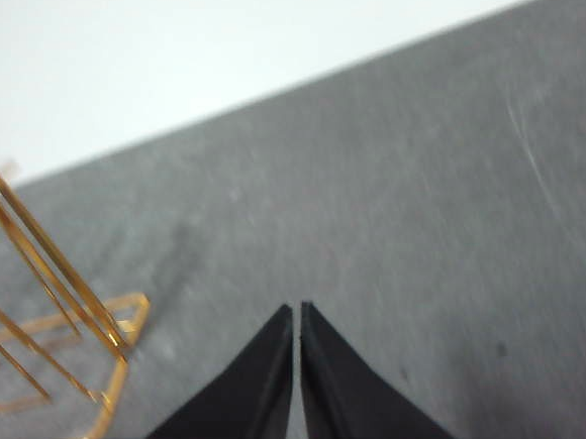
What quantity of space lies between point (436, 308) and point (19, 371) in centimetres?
31.1

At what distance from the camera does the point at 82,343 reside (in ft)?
1.212

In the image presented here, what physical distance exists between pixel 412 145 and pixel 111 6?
0.474 metres

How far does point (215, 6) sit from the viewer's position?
63.4 cm

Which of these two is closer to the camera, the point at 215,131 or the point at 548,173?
the point at 548,173

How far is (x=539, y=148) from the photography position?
36.5cm

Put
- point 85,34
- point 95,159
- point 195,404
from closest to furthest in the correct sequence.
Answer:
1. point 195,404
2. point 85,34
3. point 95,159

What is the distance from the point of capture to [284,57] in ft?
2.204

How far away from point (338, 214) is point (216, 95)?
15.64 inches

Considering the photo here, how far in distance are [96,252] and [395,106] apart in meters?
0.367

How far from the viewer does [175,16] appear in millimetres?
640

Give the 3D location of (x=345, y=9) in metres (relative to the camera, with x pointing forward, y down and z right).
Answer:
(0.639, -0.297, 0.073)

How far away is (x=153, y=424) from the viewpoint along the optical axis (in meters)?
0.281

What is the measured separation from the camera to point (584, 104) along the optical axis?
391mm

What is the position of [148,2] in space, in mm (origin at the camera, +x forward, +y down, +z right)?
(630, -302, -201)

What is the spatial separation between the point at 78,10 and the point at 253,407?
0.709 metres

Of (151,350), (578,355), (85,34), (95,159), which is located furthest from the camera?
(95,159)

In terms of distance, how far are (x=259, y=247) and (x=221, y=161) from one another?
0.209m

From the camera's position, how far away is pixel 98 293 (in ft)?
1.388

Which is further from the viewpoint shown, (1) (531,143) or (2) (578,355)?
(1) (531,143)

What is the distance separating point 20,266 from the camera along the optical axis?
524mm

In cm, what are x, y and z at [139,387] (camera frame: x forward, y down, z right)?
(30.9, 11.2, -10.2)
